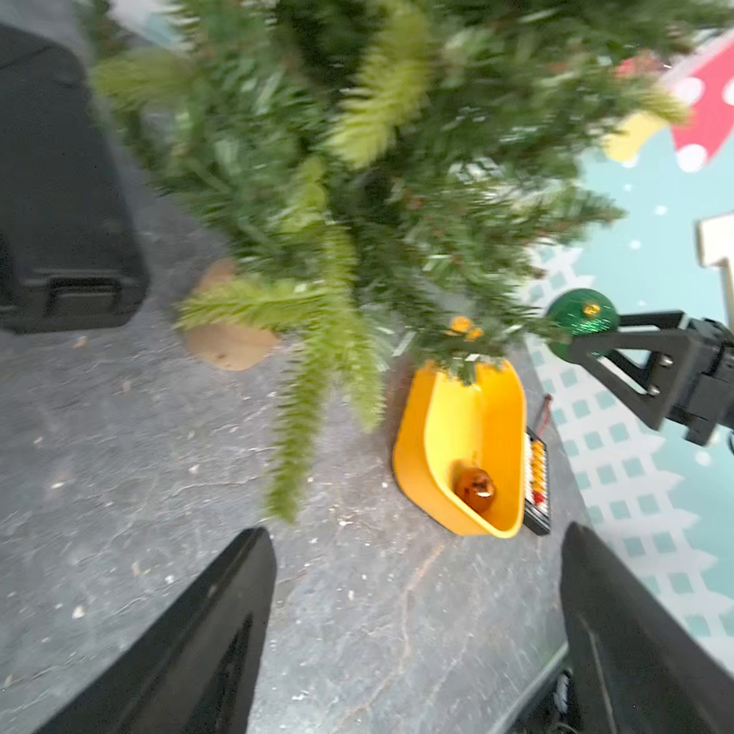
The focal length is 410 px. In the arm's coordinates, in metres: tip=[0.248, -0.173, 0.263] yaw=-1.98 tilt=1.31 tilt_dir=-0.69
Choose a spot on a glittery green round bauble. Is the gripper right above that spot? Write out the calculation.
Glittery green round bauble: at (582, 309)
Going straight down, the gripper lands at: (100, 678)
Gap right in the picture ≈ 0.177 m
Gap up in the picture ≈ 0.211 m
Picture right, in the arm's axes = (cos(yaw), sin(yaw)) = (cos(-1.98), sin(-1.98)) = (-0.398, -0.917)
Picture up, in the arm's axes = (-sin(yaw), cos(yaw)) = (0.917, -0.398)
Move = gap right × picture right + gap up × picture up = 0.177 × (-0.398, -0.917) + 0.211 × (0.917, -0.398) = (0.123, -0.246) m
Goal = tip + move = (0.248, -0.173) + (0.123, -0.246) = (0.371, -0.419) m
Distance to move = √(0.123² + (-0.246)²) = 0.275 m
Lined up (within 0.02 m)? 0.275 ≥ 0.02, so no
